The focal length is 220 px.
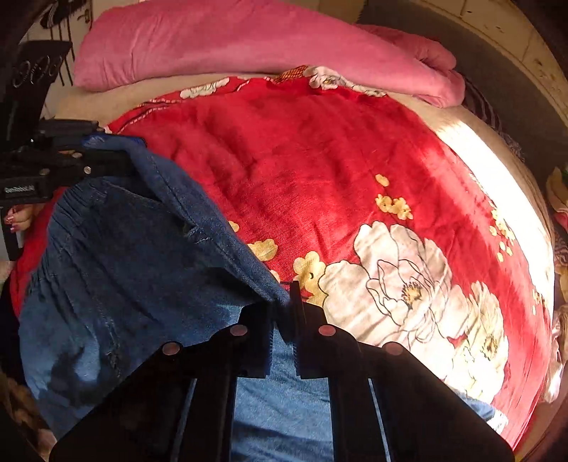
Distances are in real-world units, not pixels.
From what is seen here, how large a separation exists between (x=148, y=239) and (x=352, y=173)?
20.0cm

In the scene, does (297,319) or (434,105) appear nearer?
(297,319)

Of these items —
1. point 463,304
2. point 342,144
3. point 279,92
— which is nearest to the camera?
point 463,304

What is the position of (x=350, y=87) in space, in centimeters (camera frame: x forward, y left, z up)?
(32.6, -12.7, 27.1)

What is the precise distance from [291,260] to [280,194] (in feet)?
0.194

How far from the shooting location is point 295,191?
18.9cm

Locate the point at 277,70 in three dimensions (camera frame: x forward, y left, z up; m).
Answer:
(0.360, 0.011, 0.338)

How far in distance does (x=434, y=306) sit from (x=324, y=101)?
321 mm

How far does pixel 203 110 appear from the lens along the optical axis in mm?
235

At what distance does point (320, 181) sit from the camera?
201mm

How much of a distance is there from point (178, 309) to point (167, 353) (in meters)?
0.076

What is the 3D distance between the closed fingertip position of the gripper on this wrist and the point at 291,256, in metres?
0.040

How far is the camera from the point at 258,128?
0.729ft

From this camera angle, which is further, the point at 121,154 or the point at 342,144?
the point at 342,144

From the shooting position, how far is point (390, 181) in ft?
0.735

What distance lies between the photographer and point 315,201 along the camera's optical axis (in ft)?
0.616

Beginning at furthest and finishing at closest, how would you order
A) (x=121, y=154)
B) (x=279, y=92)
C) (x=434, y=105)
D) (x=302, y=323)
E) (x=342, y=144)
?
(x=434, y=105) > (x=279, y=92) > (x=342, y=144) > (x=121, y=154) > (x=302, y=323)

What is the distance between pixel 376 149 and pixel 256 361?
0.900ft

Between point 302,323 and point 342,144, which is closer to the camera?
point 302,323

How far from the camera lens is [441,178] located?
0.252 meters

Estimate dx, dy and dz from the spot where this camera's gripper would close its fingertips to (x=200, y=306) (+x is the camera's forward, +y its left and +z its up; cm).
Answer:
(0.3, 5.5, -1.2)

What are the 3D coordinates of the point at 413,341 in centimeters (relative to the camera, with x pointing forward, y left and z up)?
(13.9, -10.8, -8.8)

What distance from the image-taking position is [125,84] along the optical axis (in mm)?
327

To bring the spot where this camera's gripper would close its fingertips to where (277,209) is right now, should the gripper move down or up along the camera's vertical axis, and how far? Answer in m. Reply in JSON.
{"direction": "up", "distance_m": 0.056}

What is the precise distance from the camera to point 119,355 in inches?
4.09

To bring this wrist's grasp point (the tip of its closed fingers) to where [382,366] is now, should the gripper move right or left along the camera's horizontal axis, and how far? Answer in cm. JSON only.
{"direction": "right", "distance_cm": 3.4}

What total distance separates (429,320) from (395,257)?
0.223 ft
